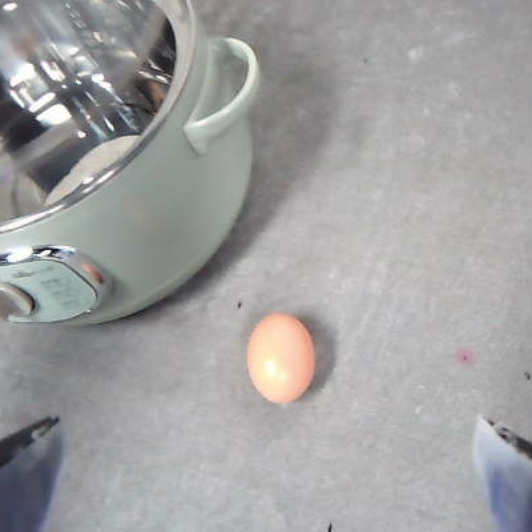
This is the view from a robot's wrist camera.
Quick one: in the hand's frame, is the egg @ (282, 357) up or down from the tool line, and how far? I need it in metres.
0.083 down

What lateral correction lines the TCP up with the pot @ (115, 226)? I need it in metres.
0.098 left

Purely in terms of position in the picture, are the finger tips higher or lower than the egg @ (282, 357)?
Lower.

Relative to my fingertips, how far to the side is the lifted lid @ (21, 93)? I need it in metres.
0.196 left

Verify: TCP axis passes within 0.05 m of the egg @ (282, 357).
No.

